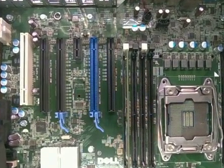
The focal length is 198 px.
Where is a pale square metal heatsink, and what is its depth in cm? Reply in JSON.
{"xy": [60, 164], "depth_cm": 23.6}
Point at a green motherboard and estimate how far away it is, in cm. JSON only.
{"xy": [81, 88], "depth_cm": 24.8}
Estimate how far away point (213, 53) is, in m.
0.252
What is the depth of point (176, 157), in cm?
24.8
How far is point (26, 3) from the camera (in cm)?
24.0
